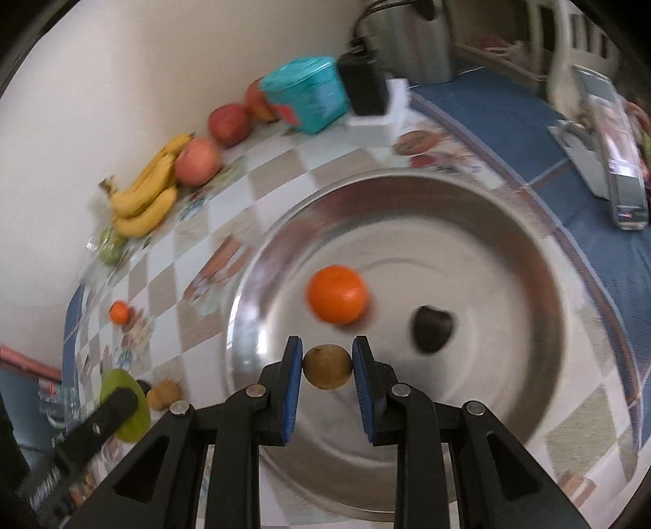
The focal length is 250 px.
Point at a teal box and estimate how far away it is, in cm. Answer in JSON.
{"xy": [306, 92], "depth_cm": 22.2}
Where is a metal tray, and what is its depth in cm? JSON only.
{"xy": [426, 239], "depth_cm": 17.6}
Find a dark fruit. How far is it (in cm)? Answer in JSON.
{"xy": [432, 326], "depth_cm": 13.3}
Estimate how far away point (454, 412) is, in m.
0.069
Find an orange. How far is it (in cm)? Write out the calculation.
Location: (337, 294)
Edges: (324, 268), (351, 322)
Size in pixels = √((351 − 324)² + (322 − 268)²) = 60 px
Physical size ≈ 3.9 cm
Distance = focal length × physical size / size in pixels = 250 × 3.9 / 60 = 16.2 cm
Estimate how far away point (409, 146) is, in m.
0.219
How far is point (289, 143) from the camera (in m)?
0.287
